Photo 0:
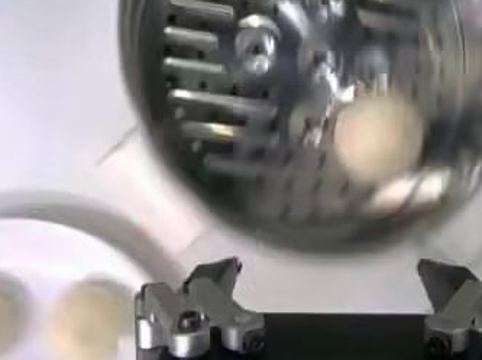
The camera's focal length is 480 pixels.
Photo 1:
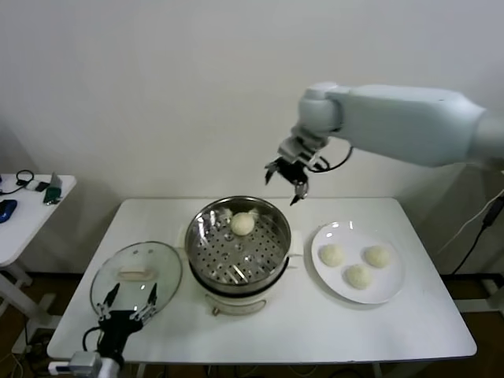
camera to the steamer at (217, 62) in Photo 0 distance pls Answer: 15.1 in from the camera.
